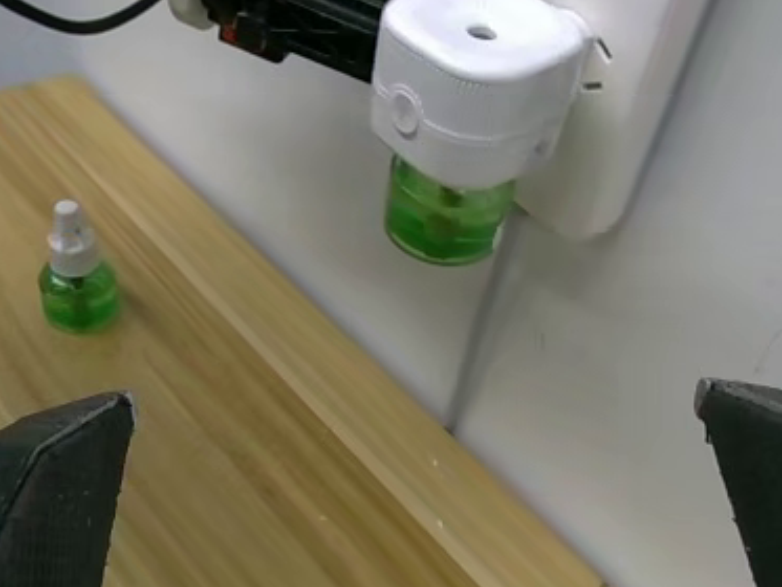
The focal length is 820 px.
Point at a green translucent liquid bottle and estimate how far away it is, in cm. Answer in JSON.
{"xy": [445, 225], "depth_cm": 26.2}
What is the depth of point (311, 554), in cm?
41.4
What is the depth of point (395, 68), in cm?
23.6
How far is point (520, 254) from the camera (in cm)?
38.7
